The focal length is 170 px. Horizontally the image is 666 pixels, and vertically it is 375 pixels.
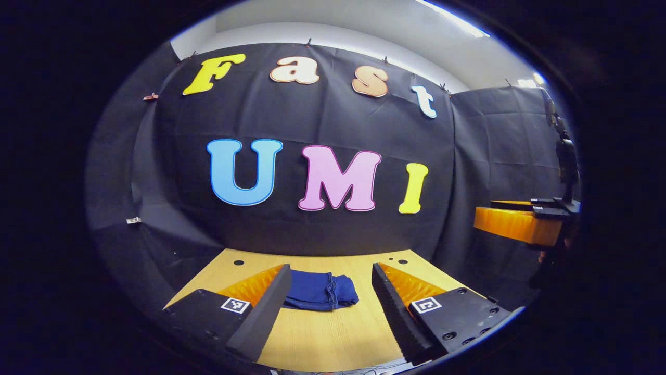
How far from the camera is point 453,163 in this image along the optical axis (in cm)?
72.8

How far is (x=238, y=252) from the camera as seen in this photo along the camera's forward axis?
678 millimetres

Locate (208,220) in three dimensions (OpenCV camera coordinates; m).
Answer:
(-0.565, 0.158, 0.595)

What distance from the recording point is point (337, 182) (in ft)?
2.02

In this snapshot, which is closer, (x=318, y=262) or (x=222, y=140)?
(x=222, y=140)

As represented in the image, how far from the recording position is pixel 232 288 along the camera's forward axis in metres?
0.07

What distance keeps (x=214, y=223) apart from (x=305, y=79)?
0.79 metres

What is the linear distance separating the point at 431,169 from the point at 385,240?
44.9cm

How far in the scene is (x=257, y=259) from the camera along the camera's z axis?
66.0cm

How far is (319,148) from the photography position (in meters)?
0.57

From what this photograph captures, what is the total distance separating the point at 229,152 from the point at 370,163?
539 millimetres

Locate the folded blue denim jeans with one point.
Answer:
(320, 291)

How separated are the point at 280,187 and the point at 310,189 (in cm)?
11.6

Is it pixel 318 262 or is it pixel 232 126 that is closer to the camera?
pixel 232 126

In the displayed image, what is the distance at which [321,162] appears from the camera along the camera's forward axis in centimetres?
58.7

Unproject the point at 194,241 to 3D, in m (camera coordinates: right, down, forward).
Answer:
(-0.693, 0.293, 0.587)

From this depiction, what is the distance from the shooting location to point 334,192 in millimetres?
624

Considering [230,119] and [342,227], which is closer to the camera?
[230,119]

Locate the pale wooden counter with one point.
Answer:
(322,338)
